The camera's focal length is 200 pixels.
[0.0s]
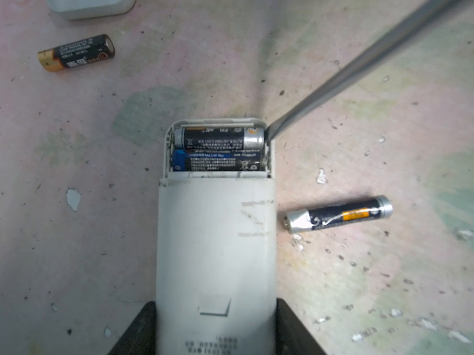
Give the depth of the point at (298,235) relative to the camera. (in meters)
About 0.100 m.
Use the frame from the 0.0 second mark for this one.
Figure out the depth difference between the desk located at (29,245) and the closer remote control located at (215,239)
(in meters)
About 0.021 m.
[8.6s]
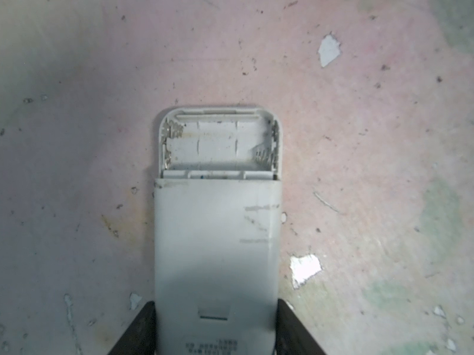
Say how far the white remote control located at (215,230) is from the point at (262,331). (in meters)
About 0.043 m.
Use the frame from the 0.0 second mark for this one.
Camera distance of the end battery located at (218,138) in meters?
About 0.095 m.
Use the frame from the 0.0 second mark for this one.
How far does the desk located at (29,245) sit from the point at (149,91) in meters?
About 0.114 m.
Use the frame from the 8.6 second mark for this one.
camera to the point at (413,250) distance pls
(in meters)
About 0.100 m.
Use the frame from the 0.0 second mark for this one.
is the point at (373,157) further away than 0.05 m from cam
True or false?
True.
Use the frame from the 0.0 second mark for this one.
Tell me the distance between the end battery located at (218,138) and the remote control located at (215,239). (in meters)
About 0.044 m.
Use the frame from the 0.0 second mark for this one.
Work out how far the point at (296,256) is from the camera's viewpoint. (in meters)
About 0.099 m.
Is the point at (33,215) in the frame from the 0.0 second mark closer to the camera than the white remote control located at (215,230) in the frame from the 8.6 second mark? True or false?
False.
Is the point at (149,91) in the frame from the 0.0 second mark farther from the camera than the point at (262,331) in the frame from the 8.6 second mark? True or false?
True.
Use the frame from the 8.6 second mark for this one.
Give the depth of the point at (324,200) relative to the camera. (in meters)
About 0.099 m.
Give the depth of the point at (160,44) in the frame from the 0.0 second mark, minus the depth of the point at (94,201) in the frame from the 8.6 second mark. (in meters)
0.023 m.
